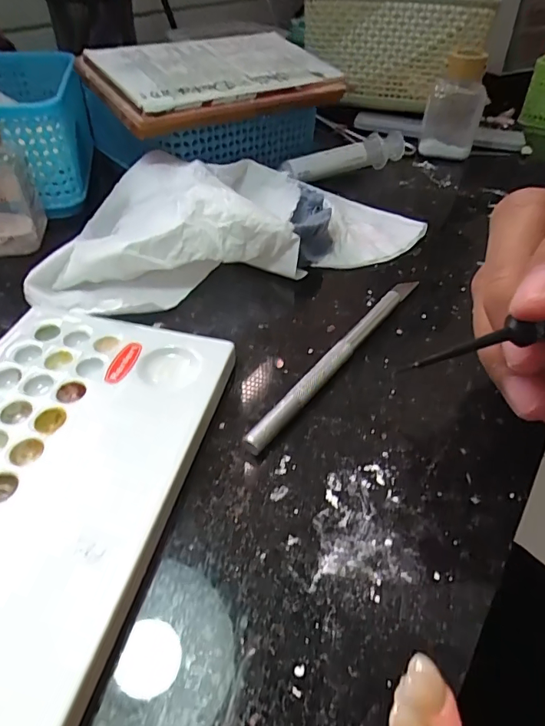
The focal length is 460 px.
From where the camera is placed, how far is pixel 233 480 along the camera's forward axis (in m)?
0.161

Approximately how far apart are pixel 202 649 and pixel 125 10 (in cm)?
57.6

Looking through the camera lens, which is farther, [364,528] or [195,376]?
[195,376]

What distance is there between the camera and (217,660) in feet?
0.399

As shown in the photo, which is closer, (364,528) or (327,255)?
(364,528)

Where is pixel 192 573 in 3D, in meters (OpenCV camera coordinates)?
(-0.024, 0.062, 0.137)

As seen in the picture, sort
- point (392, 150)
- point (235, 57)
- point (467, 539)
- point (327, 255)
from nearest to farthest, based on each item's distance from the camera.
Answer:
1. point (467, 539)
2. point (327, 255)
3. point (235, 57)
4. point (392, 150)

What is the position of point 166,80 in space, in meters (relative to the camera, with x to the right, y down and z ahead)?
(-0.062, -0.165, 0.271)

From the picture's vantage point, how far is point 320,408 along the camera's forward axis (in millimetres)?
185

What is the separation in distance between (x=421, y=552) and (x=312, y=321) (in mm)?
116

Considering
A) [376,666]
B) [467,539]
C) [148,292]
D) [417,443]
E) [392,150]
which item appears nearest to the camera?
[376,666]

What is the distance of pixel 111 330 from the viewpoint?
7.83 inches

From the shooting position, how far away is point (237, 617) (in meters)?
0.129

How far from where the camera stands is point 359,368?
20.1 cm

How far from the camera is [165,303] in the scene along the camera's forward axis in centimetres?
22.8

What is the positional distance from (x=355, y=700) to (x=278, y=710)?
0.019 m

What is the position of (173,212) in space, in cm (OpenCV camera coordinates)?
(-4.8, -7.2, 22.3)

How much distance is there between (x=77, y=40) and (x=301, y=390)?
0.517 meters

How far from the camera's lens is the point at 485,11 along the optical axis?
1.233 feet

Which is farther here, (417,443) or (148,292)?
(148,292)

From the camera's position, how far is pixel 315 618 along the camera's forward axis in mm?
130

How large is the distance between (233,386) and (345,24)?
37.2 cm

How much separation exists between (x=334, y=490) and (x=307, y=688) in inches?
2.28
